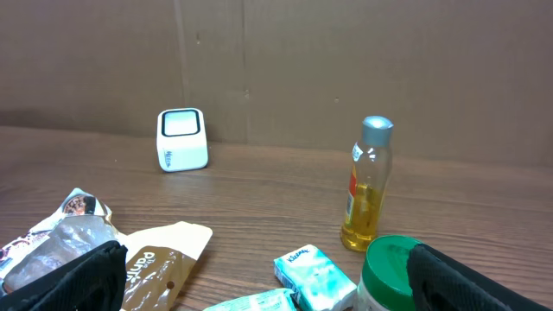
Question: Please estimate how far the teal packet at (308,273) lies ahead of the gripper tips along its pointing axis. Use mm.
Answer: 135 mm ahead.

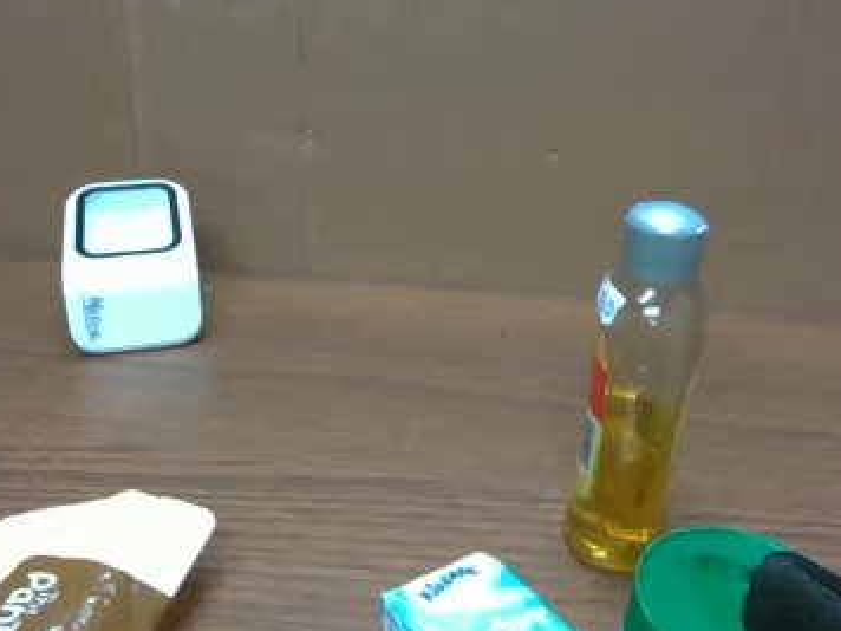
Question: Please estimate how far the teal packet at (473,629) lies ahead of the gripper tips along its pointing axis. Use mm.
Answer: 136 mm ahead.

